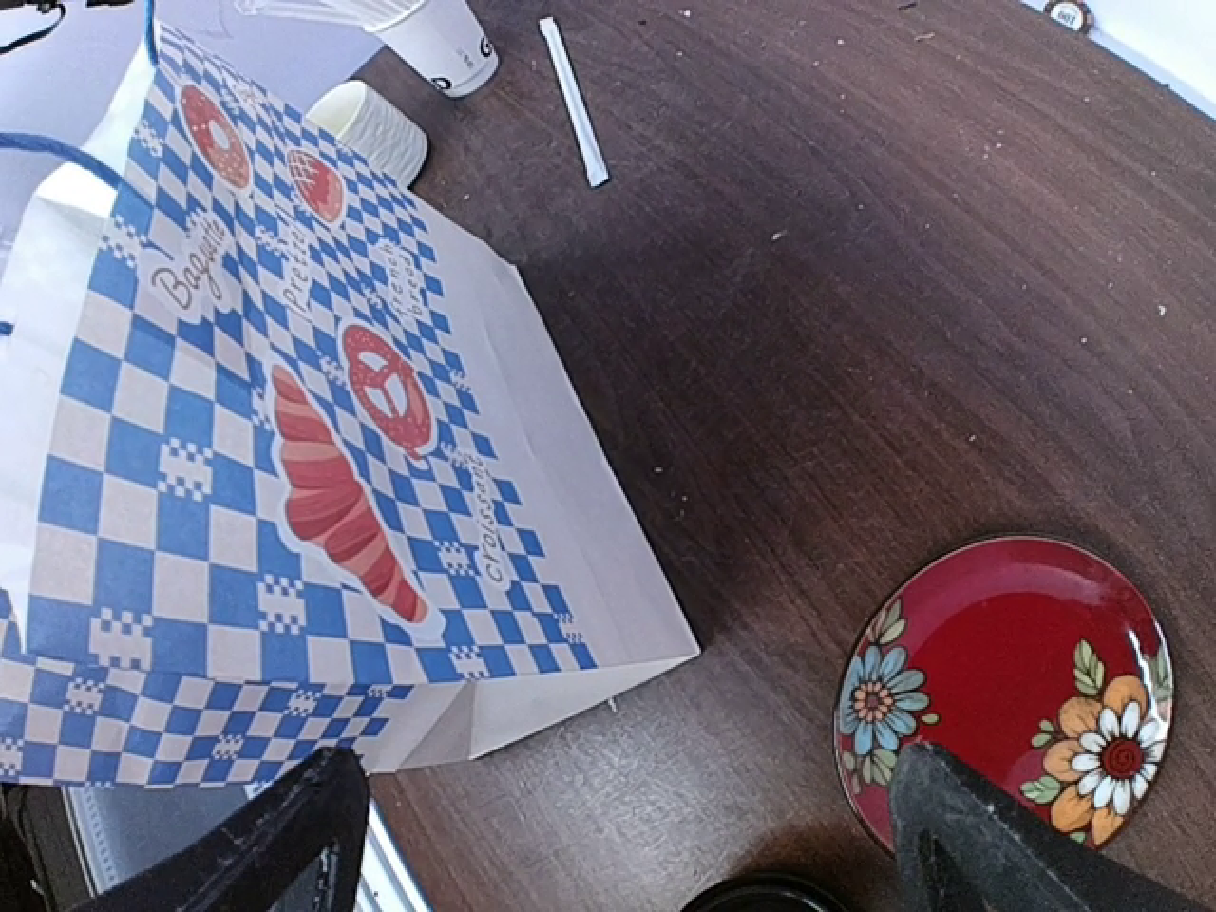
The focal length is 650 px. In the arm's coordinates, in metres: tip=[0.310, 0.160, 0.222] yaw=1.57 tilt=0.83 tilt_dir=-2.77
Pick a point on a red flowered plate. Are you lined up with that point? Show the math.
Red flowered plate: at (1019, 656)
Where the gripper would land if it went straight down: (796, 709)
Gap right in the picture ≈ 0.105 m
Gap up in the picture ≈ 0.013 m
Picture right, in the arm's axes = (cos(yaw), sin(yaw)) = (cos(1.57), sin(1.57)) = (0.001, 1.000)
Picture up, in the arm's axes = (-sin(yaw), cos(yaw)) = (-1.000, 0.001)
Move = gap right * picture right + gap up * picture up = 0.105 * (0.001, 1.000) + 0.013 * (-1.000, 0.001) = (-0.013, 0.105) m
Target = tip + move = (0.310, 0.160) + (-0.013, 0.105) = (0.297, 0.265) m
Distance to move = sqrt((-0.013)^2 + 0.105^2) = 0.106 m
Lined up (within 0.02 m)? 0.106 >= 0.02, so no
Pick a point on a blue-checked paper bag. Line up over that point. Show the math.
Blue-checked paper bag: at (310, 483)
Where the gripper would land if it went straight down: (796, 709)
Gap right in the picture ≈ -0.080 m
Gap up in the picture ≈ 0.062 m
Picture right, in the arm's axes = (cos(yaw), sin(yaw)) = (cos(1.57), sin(1.57)) = (0.001, 1.000)
Picture up, in the arm's axes = (-sin(yaw), cos(yaw)) = (-1.000, 0.001)
Move = gap right * picture right + gap up * picture up = -0.080 * (0.001, 1.000) + 0.062 * (-1.000, 0.001) = (-0.062, -0.080) m
Target = tip + move = (0.310, 0.160) + (-0.062, -0.080) = (0.248, 0.080) m
Distance to move = sqrt((-0.062)^2 + (-0.080)^2) = 0.101 m
Lined up to begin with (within 0.02 m)? 0.101 >= 0.02, so no
